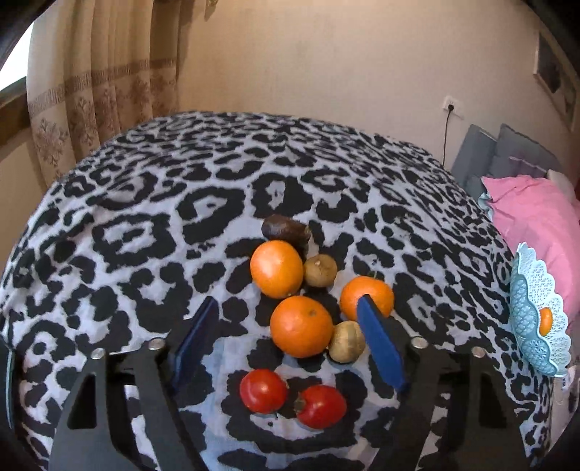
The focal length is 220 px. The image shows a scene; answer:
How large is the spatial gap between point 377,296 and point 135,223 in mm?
224

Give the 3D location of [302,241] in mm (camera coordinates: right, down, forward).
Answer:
(12, 2, 176)

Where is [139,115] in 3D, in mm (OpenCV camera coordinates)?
(-604, -503, 657)

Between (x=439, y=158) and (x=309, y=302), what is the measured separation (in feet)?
4.742

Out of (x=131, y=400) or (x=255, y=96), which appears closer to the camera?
(x=131, y=400)

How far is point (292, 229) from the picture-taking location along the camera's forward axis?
0.174 m

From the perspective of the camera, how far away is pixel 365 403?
11.3 centimetres

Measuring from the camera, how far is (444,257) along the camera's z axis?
0.709ft

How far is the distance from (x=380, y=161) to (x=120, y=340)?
428mm

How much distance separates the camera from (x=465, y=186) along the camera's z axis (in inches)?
39.74

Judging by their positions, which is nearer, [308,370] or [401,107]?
[308,370]

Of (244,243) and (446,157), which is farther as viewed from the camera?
(446,157)

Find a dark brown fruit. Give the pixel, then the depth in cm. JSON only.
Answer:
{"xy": [285, 228], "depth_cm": 17.3}

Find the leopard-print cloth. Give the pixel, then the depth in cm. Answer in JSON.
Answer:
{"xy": [181, 217], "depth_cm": 19.9}

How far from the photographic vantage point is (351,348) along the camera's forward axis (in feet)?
0.403

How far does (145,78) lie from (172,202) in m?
0.807

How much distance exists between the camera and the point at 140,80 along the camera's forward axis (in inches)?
21.86

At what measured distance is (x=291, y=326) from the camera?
0.119m

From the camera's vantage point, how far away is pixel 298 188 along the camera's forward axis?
249mm

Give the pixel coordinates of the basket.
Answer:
[529,283]
